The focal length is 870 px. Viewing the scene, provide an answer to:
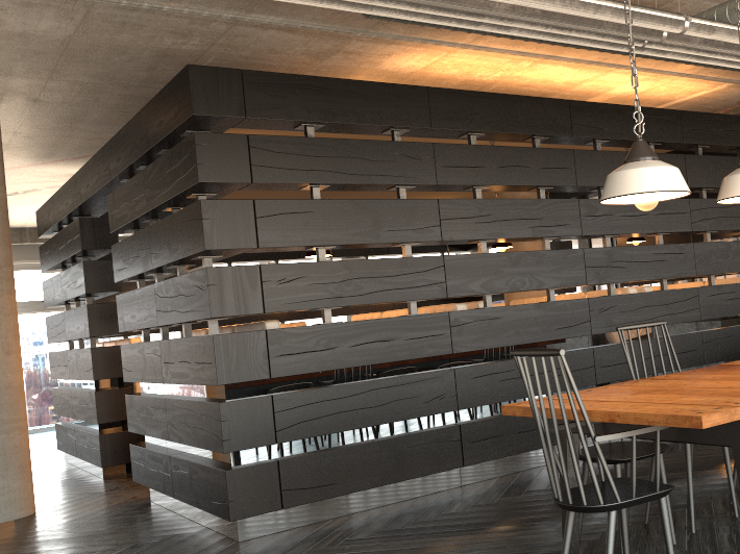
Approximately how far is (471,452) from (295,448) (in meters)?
1.19

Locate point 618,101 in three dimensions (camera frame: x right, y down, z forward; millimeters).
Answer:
(2364, -1734, 8227)

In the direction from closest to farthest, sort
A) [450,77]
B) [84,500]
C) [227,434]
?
[227,434] < [450,77] < [84,500]

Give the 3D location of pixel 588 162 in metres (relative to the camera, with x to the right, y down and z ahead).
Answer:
(1.66, -0.90, 6.61)

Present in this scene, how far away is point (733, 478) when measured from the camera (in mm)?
4325

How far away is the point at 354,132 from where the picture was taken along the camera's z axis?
20.0 feet

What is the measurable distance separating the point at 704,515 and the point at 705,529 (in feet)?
0.84

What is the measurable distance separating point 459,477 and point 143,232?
2.75 metres

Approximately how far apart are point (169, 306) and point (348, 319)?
426 inches

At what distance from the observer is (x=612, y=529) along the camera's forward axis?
292 cm

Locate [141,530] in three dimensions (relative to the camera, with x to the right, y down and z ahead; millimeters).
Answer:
(-1383, 1626, 6194)

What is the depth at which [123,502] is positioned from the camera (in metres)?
7.42

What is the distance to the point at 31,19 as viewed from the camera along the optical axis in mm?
5752

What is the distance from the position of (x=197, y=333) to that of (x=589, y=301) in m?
2.95

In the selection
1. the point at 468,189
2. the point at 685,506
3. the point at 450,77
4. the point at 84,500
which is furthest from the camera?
the point at 84,500

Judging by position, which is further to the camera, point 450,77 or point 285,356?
point 450,77

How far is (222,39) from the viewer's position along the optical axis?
6145mm

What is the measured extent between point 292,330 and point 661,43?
2821 mm

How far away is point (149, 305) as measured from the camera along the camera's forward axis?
6.65 metres

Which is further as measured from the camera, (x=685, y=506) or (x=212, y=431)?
(x=212, y=431)

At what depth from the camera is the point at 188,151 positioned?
556 cm

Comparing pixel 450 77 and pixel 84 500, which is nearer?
pixel 450 77

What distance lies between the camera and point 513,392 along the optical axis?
616 centimetres
